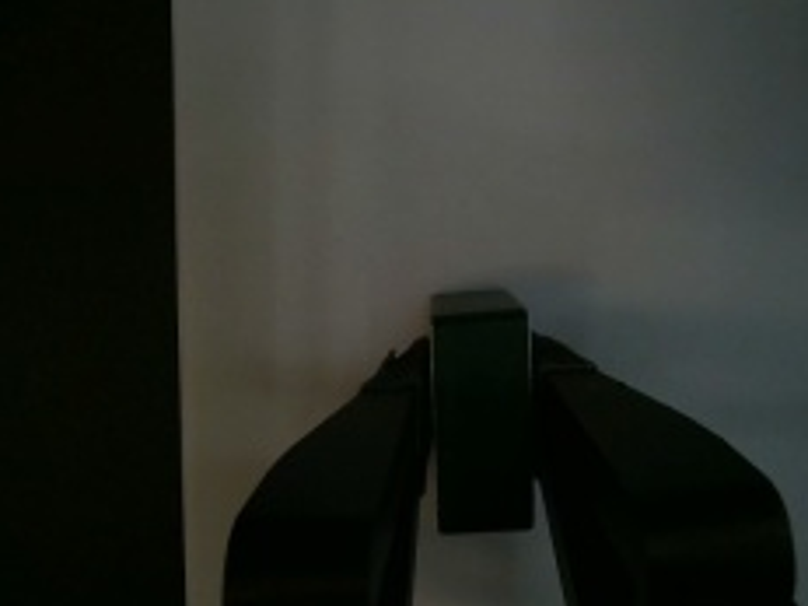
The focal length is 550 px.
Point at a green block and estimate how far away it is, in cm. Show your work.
Location: (480, 341)
Edge pixels: (434, 412), (528, 410)
Size in the image = sqrt((528 - 434)**2 + (412 - 410)**2) = 94 px
Actual size ~ 2.1 cm
Distance = focal length * actual size / size in the image = 550 * 2.1 / 94 = 12.3 cm
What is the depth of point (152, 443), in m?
0.156
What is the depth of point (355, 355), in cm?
15.5
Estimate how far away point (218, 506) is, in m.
0.158
